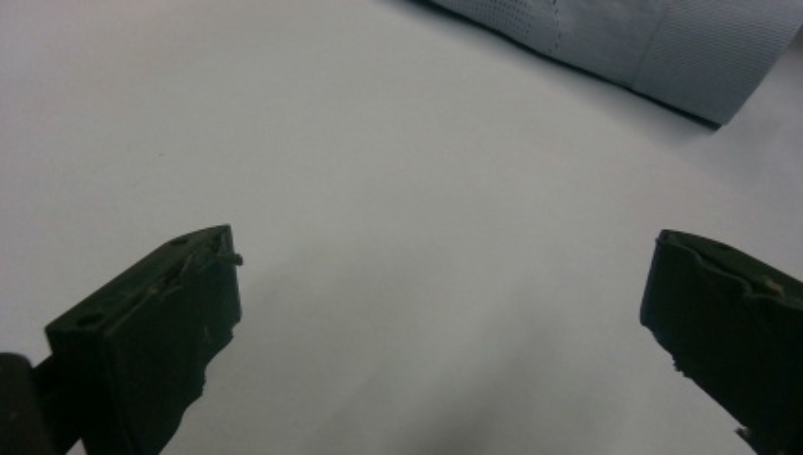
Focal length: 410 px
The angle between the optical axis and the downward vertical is 37 degrees.
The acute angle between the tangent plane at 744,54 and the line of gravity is 29 degrees.
